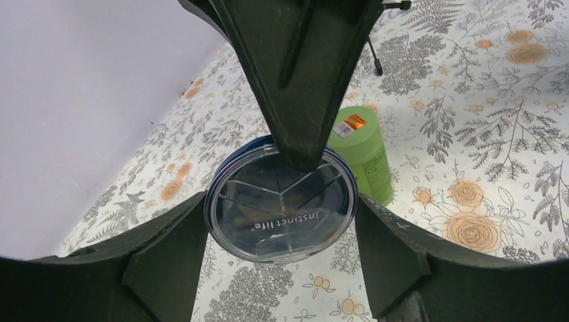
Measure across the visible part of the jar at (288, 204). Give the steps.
Actual span ~ 7.0 cm
Opposite edges: (209, 188), (353, 217)
Span in the image = sqrt((353 - 209)**2 + (217 - 188)**2) = 147 px
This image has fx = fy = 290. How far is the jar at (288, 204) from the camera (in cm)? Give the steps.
Distance from the camera = focal length * actual span / span in the image = 290 * 7.0 / 147 = 13.8 cm
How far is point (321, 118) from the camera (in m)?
0.11
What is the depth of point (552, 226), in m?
0.23
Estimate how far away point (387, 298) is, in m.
0.10
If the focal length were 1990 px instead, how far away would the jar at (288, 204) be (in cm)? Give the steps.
Distance from the camera = focal length * actual span / span in the image = 1990 * 7.0 / 147 = 94.8 cm
